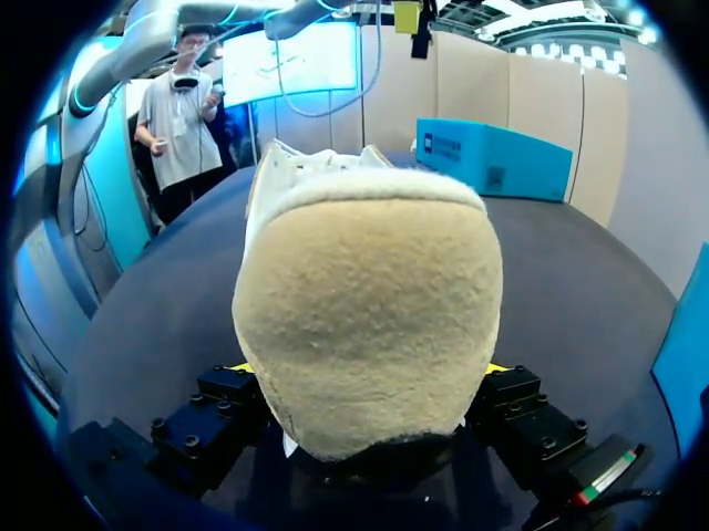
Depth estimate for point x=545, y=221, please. 317 millimetres
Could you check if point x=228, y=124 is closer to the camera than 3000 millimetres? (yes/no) Yes
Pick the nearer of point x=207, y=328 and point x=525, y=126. Point x=207, y=328
